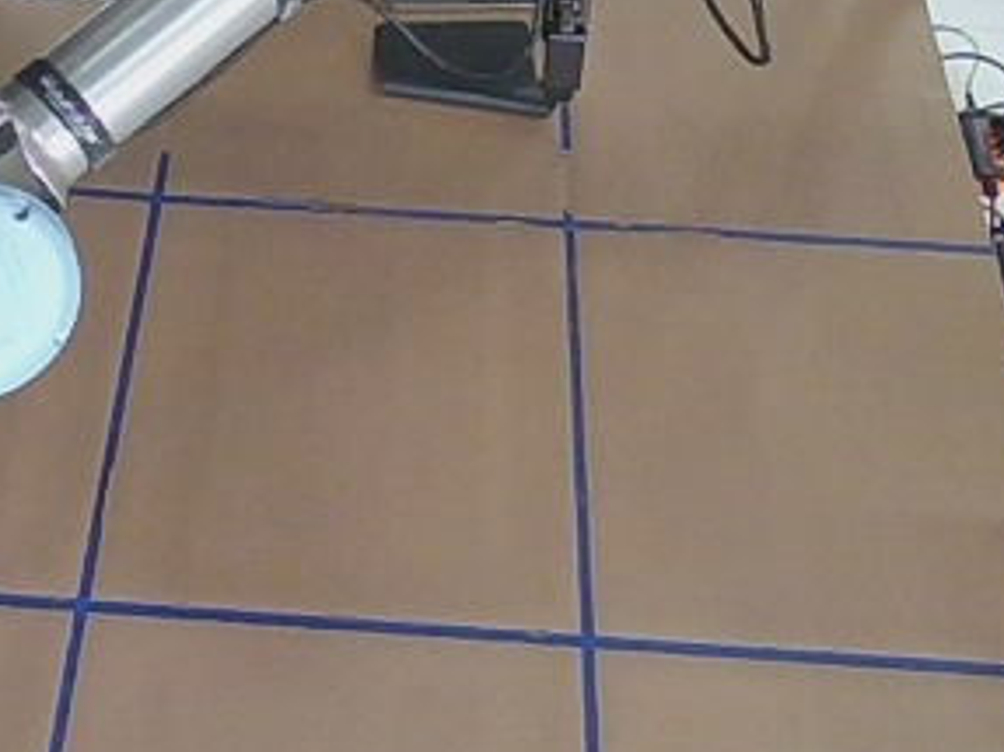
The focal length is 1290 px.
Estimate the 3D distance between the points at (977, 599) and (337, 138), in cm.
69.3
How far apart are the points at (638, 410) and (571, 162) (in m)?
0.28
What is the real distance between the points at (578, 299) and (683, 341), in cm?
10.0
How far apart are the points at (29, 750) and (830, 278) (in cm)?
81.2
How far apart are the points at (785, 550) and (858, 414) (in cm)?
15.0
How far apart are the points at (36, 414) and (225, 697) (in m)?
0.30
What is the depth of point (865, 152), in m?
1.29
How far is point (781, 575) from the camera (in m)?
1.04
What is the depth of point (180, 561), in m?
1.04
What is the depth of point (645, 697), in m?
0.98
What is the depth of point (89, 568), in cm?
103.9
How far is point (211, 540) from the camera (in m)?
1.06
